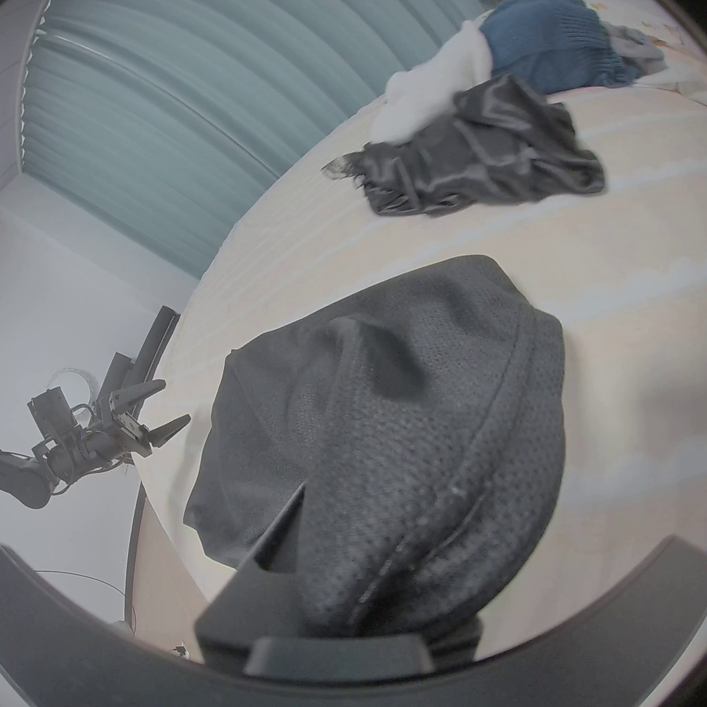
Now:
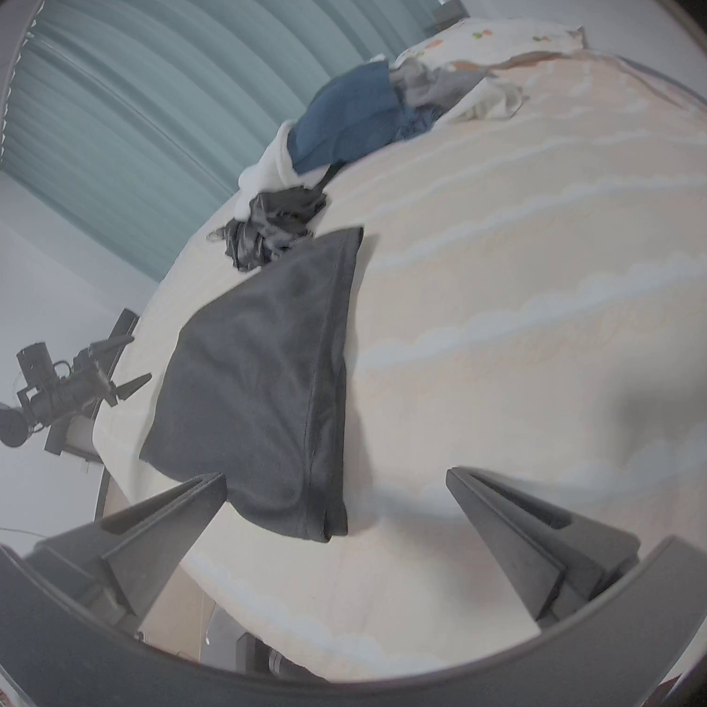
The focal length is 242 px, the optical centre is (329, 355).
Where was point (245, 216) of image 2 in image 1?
[405, 133]
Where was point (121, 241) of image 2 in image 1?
[158, 237]
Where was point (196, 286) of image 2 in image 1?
[279, 261]
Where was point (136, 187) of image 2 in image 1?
[171, 178]
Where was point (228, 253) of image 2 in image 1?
[380, 187]
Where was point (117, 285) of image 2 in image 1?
[155, 283]
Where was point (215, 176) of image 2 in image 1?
[259, 159]
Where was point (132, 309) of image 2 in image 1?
[171, 307]
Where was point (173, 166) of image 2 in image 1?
[211, 152]
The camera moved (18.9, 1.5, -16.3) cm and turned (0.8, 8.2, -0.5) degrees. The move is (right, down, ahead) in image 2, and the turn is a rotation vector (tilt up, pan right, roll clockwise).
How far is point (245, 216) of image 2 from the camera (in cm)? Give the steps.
Same point in image 1: (405, 133)
Lens distortion: too large to triangulate
Depth by eye ≈ 35.3 cm
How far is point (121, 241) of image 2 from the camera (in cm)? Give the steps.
Same point in image 1: (158, 237)
Lens distortion: too large to triangulate
Depth by eye ≈ 181.4 cm
